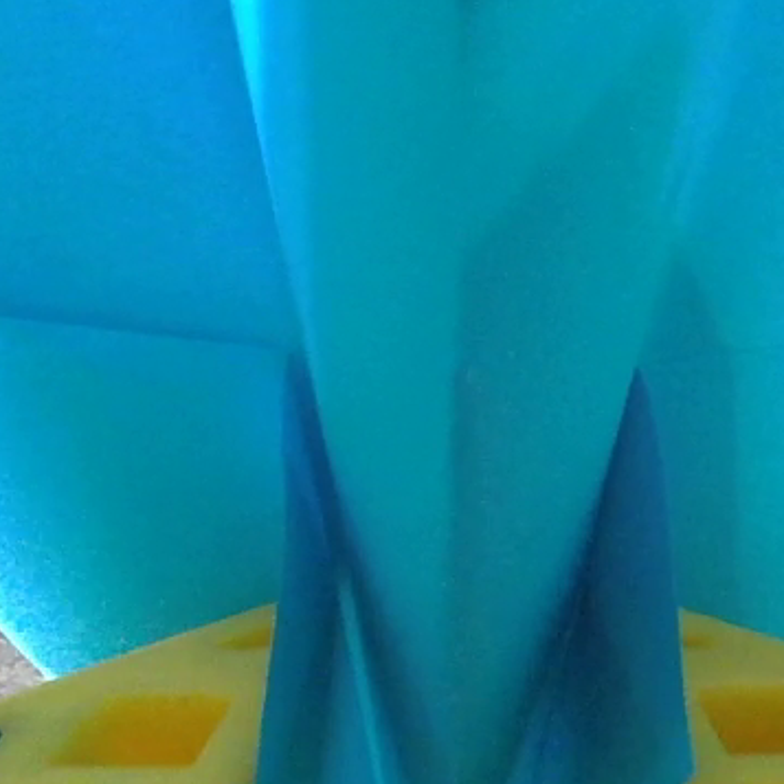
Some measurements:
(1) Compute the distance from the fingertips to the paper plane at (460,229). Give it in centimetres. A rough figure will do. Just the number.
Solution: 5
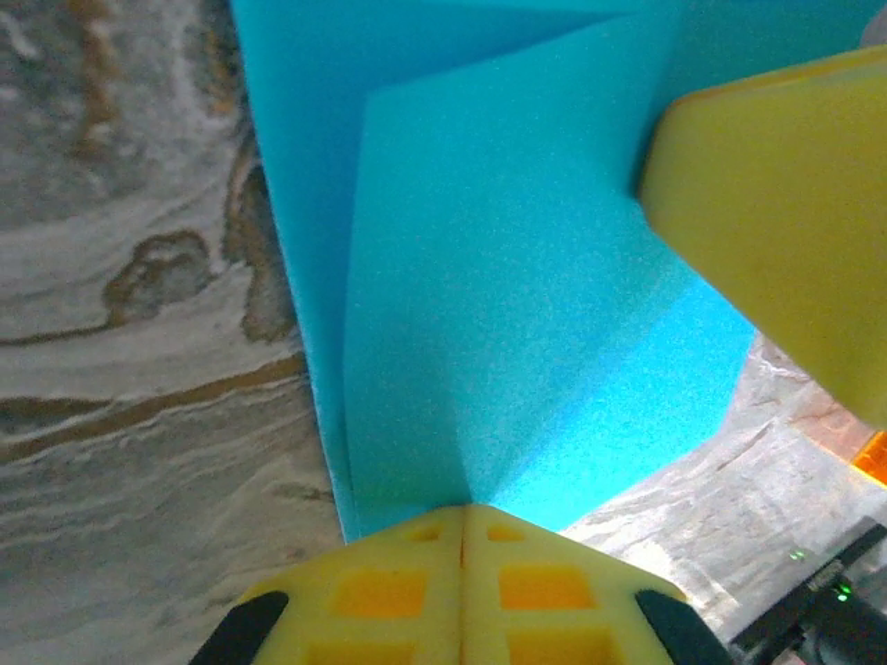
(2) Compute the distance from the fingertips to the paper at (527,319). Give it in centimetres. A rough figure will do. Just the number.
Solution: 4
